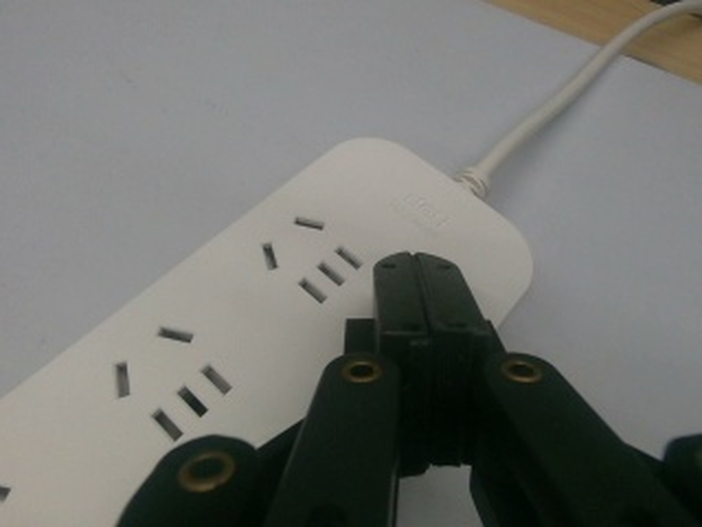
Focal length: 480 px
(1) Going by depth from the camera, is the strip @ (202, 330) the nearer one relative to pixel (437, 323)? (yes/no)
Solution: No
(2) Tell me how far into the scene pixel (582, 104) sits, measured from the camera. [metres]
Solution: Approximately 0.211 m.
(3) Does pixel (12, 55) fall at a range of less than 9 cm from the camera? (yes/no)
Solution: No
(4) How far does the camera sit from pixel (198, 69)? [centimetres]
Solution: It's roughly 20.1 cm from the lens.
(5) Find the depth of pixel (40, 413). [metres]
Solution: The depth is 0.100 m.
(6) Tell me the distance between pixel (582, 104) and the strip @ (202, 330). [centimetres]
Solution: That's roughly 19.2 cm.
